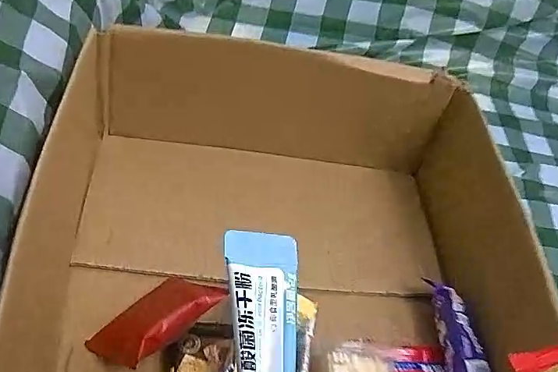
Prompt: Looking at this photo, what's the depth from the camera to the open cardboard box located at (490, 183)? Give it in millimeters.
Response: 368

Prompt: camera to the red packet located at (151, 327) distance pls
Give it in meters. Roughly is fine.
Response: 0.32

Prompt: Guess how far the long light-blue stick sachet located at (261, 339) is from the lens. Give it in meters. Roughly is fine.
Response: 0.16

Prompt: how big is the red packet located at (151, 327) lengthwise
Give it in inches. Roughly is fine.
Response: 3

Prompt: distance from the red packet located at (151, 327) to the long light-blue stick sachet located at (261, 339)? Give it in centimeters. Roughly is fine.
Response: 17

